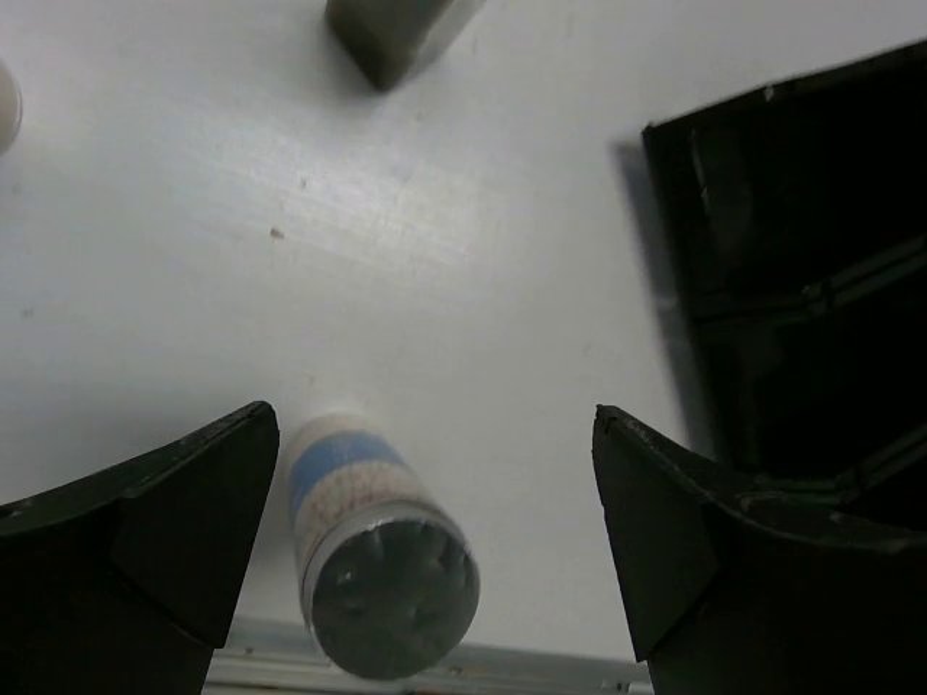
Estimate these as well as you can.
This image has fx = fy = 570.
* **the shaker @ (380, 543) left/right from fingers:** Left: 0.017 meters
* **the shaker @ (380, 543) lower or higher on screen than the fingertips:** Lower
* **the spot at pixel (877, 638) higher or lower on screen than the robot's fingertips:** Lower
